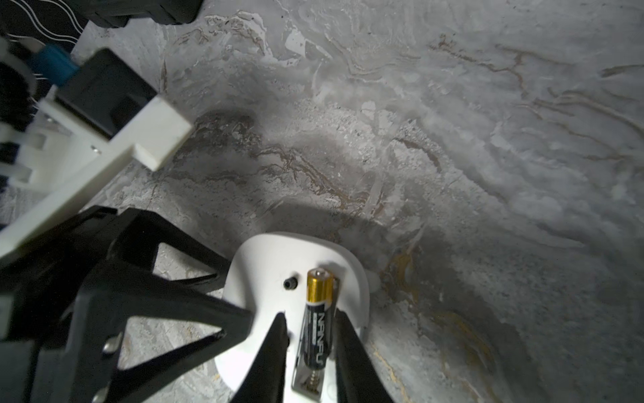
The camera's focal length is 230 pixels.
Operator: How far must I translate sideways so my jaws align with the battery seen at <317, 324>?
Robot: right by 0.2 cm
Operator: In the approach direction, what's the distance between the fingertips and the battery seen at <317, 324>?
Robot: 0.7 cm
